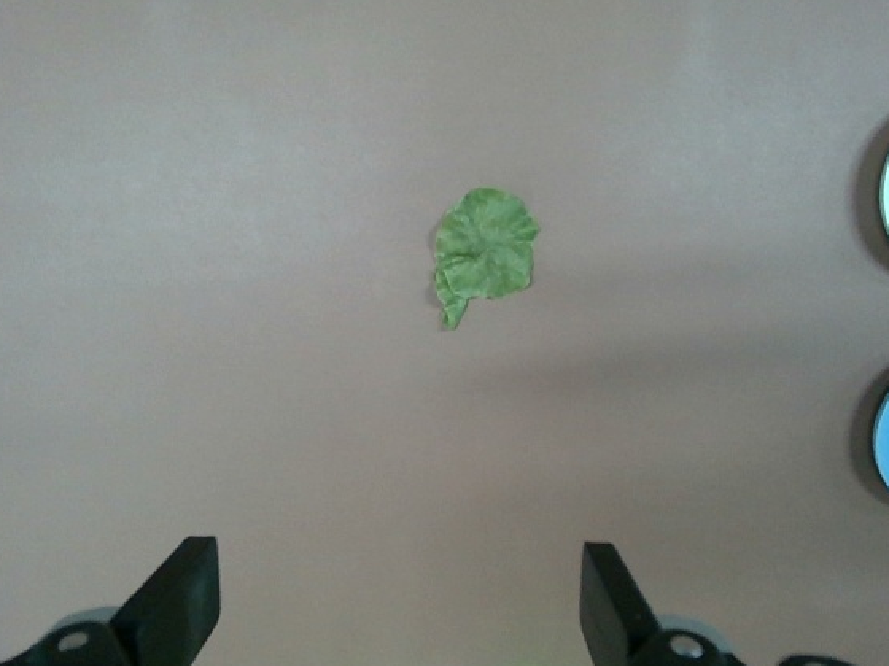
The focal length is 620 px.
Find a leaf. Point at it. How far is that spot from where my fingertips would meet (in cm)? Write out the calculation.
Where the fingertips would meet: pixel (401, 573), depth ≈ 16.4 cm
Leaf: pixel (487, 234), depth ≈ 63.5 cm
Forward = object depth − fingertip depth = 63.5 − 16.4 = 47.1 cm
Right of the fingertips ≈ 5.8 cm
Down from the fingertips ≈ -17.1 cm
Total distance = √(forward² + right² + down²) = √(47.1² + 5.8² + (-17.1)²) = 50.4 cm
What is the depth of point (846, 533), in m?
0.717
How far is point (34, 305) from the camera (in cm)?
63.4
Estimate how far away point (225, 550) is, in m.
0.692
